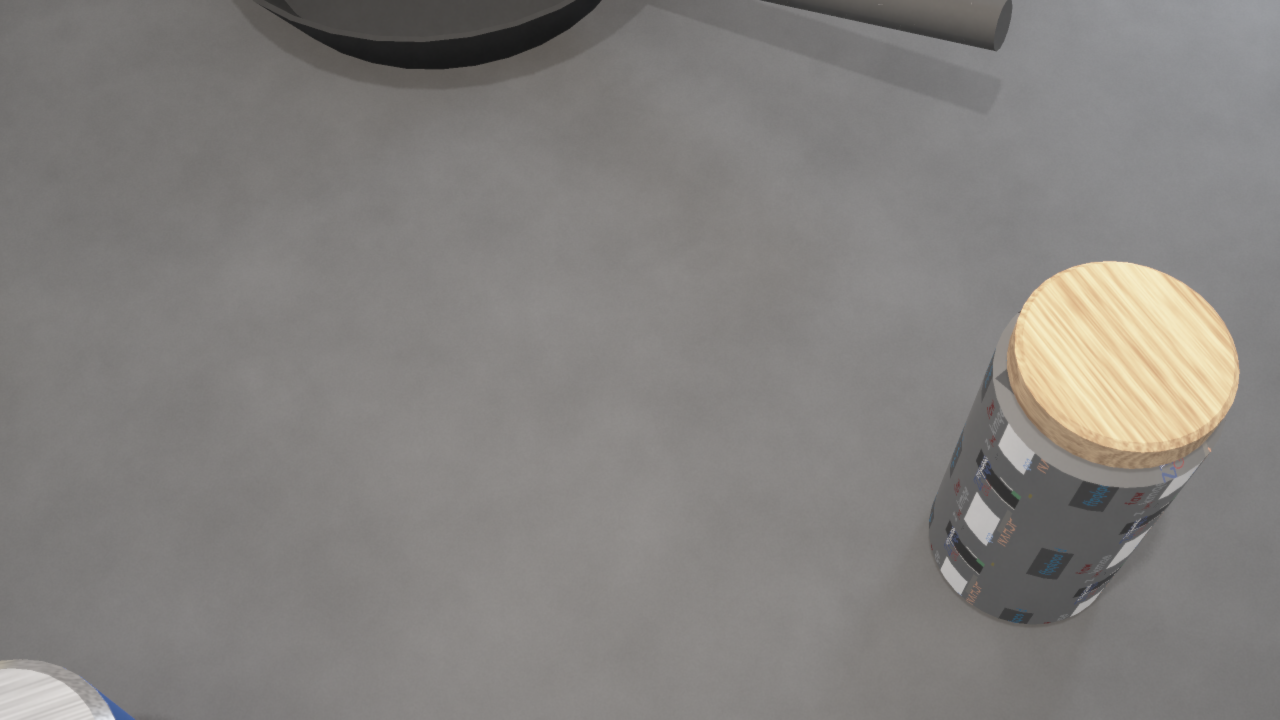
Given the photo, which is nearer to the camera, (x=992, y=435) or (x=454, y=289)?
(x=992, y=435)

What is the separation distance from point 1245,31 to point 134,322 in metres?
0.53

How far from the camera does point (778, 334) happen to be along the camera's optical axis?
0.58 meters

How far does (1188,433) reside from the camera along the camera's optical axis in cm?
38.9

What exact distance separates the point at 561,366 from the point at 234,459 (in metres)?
0.14

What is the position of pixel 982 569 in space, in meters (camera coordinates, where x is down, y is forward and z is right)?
(0.074, 0.486, 0.121)

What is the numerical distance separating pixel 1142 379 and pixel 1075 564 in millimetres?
85

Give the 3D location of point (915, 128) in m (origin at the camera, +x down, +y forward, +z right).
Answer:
(-0.106, 0.632, 0.126)

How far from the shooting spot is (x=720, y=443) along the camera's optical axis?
555 mm

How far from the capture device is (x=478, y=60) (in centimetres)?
64.8

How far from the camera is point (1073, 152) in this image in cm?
62.3

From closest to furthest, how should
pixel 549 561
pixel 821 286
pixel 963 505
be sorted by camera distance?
pixel 963 505 → pixel 549 561 → pixel 821 286

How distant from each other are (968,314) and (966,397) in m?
0.04

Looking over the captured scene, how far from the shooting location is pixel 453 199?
618mm

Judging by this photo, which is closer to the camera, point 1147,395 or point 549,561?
point 1147,395

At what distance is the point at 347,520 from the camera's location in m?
0.54

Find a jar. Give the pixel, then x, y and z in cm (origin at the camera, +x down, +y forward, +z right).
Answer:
(1080, 438), at (2.2, 39.2, 12.5)

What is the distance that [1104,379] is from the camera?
398mm
